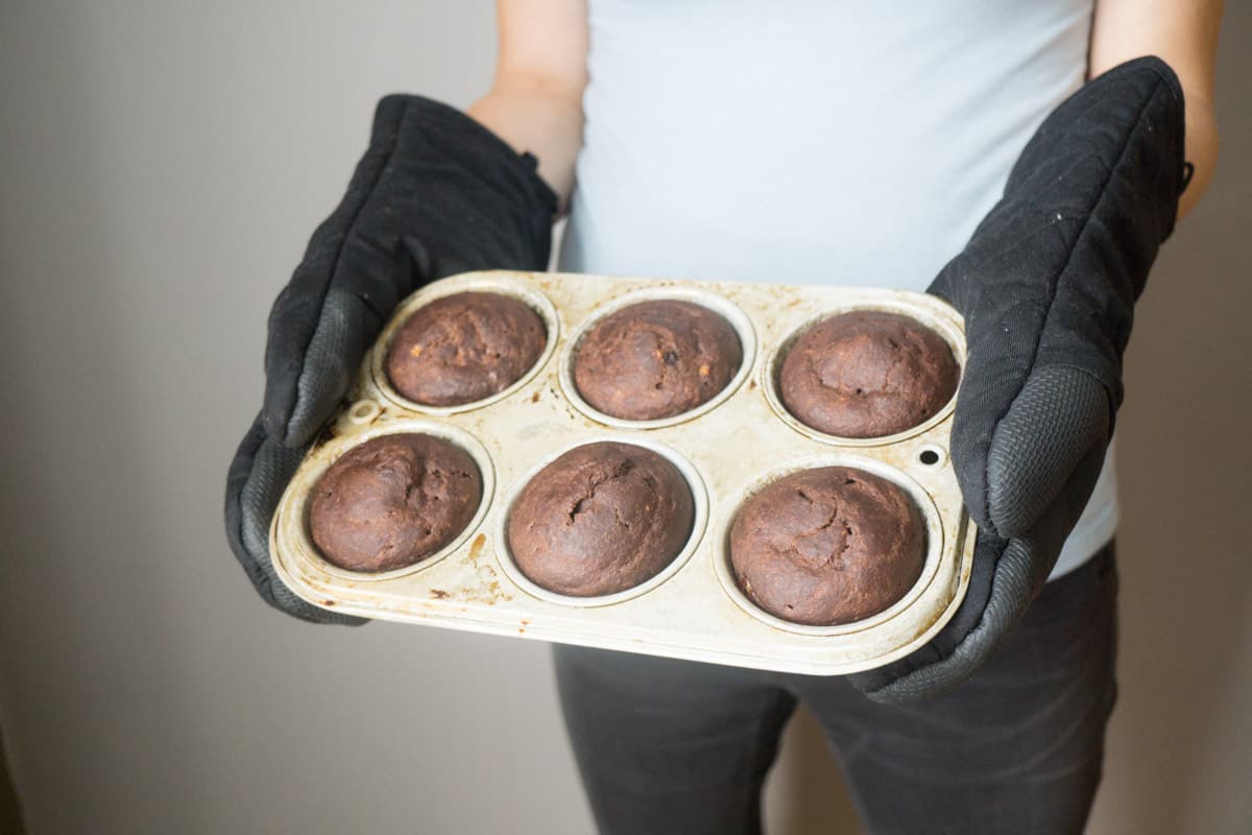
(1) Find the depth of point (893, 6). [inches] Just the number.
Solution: 25.4
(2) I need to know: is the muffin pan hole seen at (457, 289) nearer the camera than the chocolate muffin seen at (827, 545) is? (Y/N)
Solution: N
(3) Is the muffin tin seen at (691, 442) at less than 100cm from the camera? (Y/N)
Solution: Y
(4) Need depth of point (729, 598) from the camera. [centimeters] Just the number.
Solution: 59.4
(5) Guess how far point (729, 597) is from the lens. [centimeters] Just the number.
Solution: 59.4
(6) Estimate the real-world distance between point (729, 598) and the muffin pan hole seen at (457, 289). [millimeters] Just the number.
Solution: 191
